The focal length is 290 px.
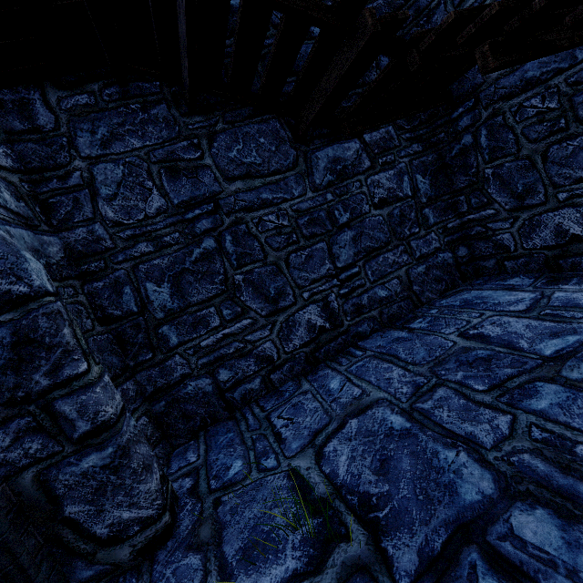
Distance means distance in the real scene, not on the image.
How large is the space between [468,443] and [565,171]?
379cm

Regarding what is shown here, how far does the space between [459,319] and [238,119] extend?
4234mm

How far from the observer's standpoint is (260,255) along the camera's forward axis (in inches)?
168

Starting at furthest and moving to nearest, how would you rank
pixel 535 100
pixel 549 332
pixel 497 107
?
pixel 497 107
pixel 535 100
pixel 549 332

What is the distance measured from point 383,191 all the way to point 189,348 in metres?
3.93

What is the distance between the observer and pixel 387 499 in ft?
6.75

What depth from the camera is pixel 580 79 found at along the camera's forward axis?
130 inches

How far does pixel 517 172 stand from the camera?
423cm

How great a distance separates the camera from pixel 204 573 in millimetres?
2082

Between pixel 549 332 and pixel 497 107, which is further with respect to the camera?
pixel 497 107

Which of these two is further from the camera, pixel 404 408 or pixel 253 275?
pixel 253 275

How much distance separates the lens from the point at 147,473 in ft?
8.21

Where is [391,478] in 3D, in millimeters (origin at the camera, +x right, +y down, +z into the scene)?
(753, 1414, 2201)

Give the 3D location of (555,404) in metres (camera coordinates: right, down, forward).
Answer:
(2.03, 0.87, 2.24)

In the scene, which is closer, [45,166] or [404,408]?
[404,408]

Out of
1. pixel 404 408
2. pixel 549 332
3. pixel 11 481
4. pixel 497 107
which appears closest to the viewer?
pixel 11 481

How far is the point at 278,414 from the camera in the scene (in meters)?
3.69

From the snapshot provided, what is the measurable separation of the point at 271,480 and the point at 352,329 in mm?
2649

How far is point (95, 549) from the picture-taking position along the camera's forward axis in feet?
7.48

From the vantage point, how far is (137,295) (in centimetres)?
378

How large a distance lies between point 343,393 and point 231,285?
2.08 metres

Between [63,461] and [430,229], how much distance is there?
5682 millimetres

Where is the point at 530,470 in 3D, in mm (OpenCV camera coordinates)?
(1528, 1144, 1862)
